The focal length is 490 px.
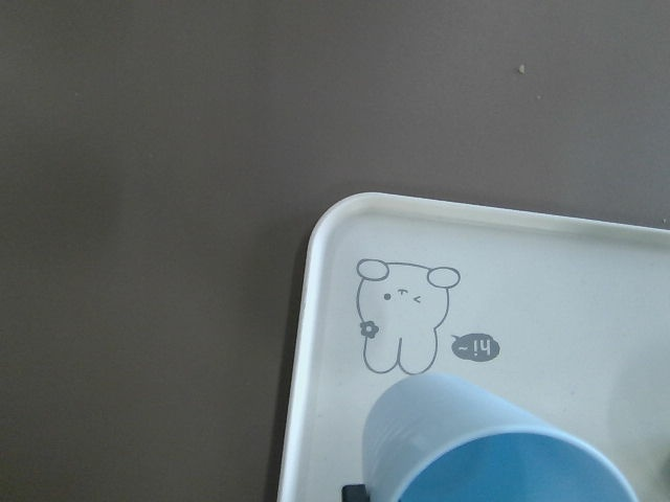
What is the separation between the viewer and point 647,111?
29.4 cm

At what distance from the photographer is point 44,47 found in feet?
0.84

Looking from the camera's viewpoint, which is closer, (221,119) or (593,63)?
(221,119)

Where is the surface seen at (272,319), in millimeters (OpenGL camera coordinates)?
(-35, -36, -270)

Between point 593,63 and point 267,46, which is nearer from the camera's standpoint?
point 267,46

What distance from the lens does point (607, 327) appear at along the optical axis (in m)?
0.29

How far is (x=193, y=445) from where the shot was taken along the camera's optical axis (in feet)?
0.87

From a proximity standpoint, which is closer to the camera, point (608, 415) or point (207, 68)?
point (207, 68)

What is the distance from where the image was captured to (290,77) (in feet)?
0.89

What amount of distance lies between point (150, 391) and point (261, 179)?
0.13 m

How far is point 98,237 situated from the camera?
0.851 feet

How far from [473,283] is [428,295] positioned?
27 millimetres

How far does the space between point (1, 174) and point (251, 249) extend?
0.14 metres

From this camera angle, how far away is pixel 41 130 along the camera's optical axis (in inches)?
10.06

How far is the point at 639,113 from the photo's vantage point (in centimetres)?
29.3

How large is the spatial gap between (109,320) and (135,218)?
5.7 cm

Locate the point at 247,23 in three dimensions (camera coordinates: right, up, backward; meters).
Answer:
(-0.048, 0.127, -0.267)

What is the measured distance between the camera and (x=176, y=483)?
0.868ft

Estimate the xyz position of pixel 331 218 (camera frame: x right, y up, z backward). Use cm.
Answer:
(-0.2, 1.9, -26.2)

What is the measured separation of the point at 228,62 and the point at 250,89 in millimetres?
19

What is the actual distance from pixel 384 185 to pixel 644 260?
0.542 ft
